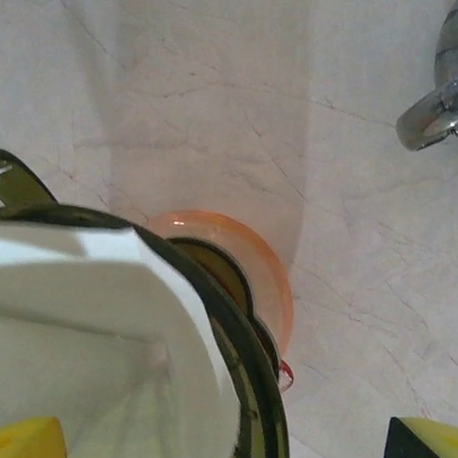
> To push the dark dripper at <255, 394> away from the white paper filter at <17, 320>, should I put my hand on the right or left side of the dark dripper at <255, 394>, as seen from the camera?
Left.
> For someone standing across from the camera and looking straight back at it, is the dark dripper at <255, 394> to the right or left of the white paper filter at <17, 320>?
Left.
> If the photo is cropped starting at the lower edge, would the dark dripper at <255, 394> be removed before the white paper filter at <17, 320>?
Yes.
